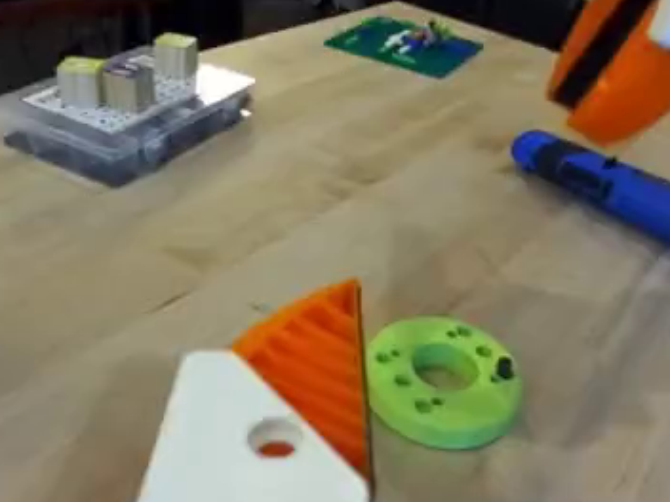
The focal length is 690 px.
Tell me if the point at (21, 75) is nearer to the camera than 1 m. No
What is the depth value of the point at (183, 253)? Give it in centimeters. 48.3 cm
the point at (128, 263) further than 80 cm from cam No
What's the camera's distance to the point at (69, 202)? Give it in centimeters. 52.1 cm
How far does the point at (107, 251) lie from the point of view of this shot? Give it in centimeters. 47.7 cm
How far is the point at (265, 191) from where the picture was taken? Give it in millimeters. 564 mm
